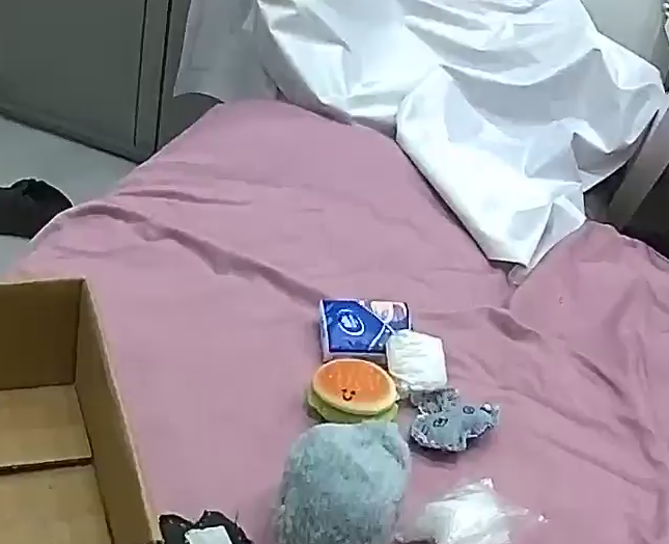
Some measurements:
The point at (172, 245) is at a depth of 646 mm.
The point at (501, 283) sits 710 mm from the camera.
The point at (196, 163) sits 763 mm from the camera.
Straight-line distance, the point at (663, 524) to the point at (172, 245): 446 mm.
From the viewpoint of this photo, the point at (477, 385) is 585 mm away.
